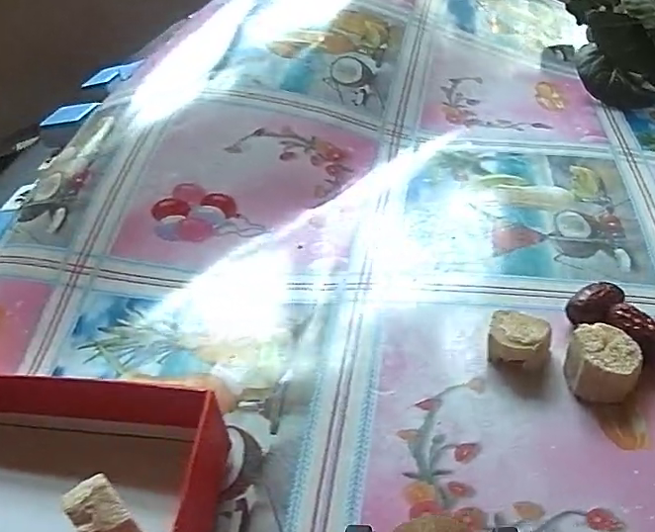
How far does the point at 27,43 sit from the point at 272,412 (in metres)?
1.494

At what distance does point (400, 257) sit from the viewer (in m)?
0.292

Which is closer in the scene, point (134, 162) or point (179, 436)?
point (179, 436)

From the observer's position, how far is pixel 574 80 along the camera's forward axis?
1.509 feet

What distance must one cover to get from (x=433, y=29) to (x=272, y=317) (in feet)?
1.022

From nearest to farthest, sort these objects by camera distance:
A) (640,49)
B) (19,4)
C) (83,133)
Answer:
(83,133) → (640,49) → (19,4)

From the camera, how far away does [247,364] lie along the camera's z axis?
250 mm

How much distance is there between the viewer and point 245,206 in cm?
33.3

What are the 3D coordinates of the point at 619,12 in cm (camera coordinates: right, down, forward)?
(21.6, -21.4, 41.6)

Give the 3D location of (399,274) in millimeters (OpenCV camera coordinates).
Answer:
(33, 4, 282)

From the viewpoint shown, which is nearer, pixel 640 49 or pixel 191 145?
pixel 191 145

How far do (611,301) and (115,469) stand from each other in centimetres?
20.8

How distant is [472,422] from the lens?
0.695 ft

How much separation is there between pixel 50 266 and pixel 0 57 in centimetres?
140.4

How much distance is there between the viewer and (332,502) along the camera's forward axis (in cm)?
19.3

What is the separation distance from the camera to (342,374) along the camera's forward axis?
23.9 cm

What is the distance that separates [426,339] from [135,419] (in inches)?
4.74

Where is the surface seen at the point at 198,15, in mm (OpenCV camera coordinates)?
(-112, -213, 477)

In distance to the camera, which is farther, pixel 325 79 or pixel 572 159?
pixel 325 79

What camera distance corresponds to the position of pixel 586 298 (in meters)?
0.235

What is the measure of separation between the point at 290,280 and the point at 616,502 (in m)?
0.175

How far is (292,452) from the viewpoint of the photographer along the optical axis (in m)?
0.212

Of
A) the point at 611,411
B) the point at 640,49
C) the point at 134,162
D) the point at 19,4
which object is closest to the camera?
the point at 611,411
